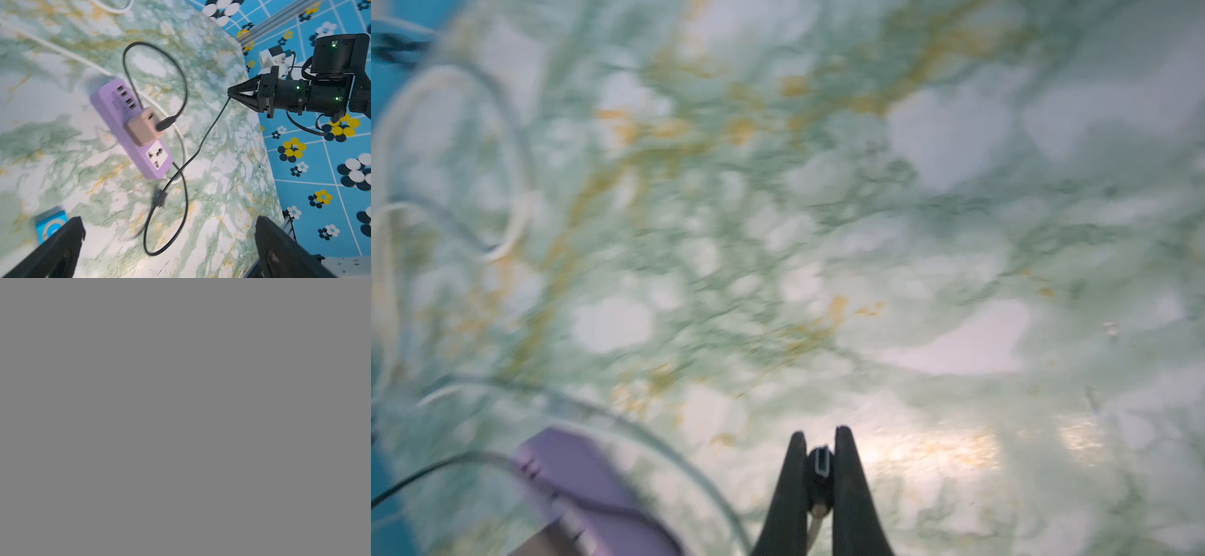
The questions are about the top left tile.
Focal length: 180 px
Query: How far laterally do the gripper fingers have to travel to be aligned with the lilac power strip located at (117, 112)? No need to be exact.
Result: 7 cm to the left
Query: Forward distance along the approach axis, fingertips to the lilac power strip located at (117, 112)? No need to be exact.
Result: approximately 18 cm
